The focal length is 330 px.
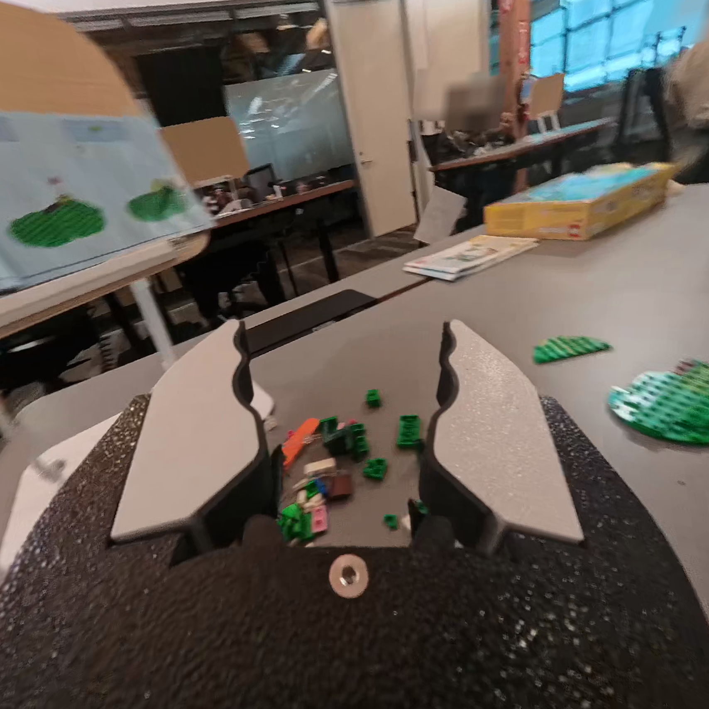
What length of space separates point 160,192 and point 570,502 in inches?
16.02

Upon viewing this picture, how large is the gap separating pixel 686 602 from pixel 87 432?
46.8 cm

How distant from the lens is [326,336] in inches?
17.88

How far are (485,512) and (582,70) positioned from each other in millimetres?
6778

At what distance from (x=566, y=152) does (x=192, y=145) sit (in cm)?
267.5

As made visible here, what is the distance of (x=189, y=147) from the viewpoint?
133.1cm

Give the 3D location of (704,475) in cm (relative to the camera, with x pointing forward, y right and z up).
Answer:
(19.2, 19.1, -6.6)

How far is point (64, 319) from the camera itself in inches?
53.58

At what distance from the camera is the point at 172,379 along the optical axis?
0.092m

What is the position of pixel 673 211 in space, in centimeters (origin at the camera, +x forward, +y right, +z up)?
(57.6, 53.8, 24.4)

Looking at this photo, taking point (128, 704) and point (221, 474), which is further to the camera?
point (221, 474)

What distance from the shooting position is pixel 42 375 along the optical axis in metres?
1.639

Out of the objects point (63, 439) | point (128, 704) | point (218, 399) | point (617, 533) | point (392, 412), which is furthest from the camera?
point (63, 439)

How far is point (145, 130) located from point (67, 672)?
439mm

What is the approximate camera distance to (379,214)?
170.42 inches

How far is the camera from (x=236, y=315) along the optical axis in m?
2.257

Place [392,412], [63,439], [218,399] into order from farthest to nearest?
[63,439]
[392,412]
[218,399]

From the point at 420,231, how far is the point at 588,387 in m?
2.841

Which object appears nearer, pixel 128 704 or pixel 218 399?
pixel 128 704

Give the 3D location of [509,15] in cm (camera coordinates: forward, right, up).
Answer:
(283.7, 132.8, 293.3)

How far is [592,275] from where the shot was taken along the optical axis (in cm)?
43.6

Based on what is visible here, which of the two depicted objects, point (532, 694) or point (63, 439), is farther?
point (63, 439)

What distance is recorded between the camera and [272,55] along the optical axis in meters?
3.210
